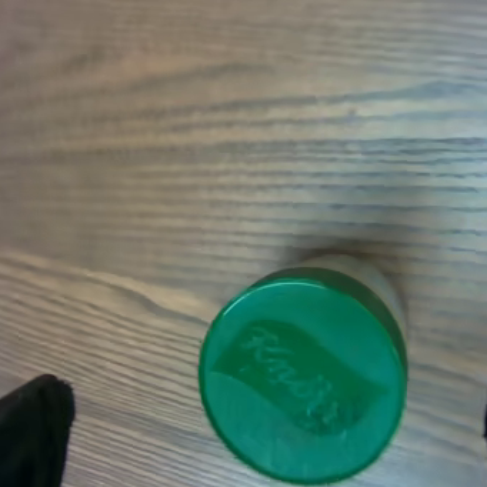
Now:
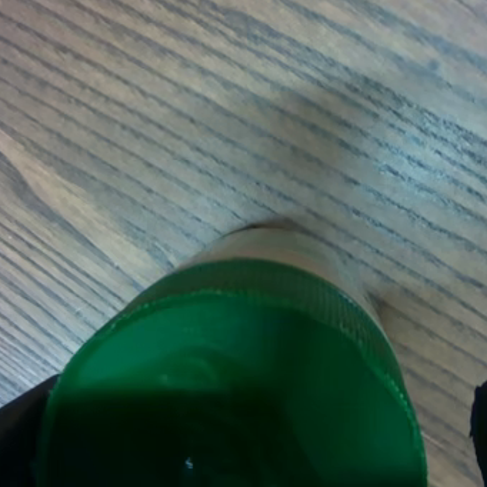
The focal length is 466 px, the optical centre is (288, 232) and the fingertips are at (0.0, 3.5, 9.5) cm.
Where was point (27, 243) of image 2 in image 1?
[168, 338]
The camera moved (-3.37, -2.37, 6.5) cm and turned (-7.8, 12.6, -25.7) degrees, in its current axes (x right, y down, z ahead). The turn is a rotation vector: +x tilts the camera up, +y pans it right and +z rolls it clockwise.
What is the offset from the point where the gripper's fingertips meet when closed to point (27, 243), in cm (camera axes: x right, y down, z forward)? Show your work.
In image 1: (168, 338)
Lens distortion: small
Corrected for the turn = (168, 338) rotated by (7.8, -12.6, 25.7) degrees = (32, 191)
Disparity in y = 191 − 243 = -52 px
Pixels from centre = 191 − 232 = -41 px
Depth = (focal length × move down − pixels from centre × move ahead) / disparity = (466 × (-2.37) − (-41) × 6.5) / (-52) = (-1104.42 − (-266.5)) / (-52) = -837.92 / (-52) = 16.1 cm
Right of the camera = (x − centre x) × depth / focal length = (27 − 288) × 16.1 / 466 = -9.0 cm
Down from the camera = (y − centre y) × depth / focal length = (243 − 232) × 16.1 / 466 = 0.4 cm
Offset = (right, down, depth) − fingertips = (-9.0, 0.4, 16.1) − (0.0, 3.5, 9.5) = (-9.0, -3.1, 6.6) cm
Would the fingertips close on that exact spot? no
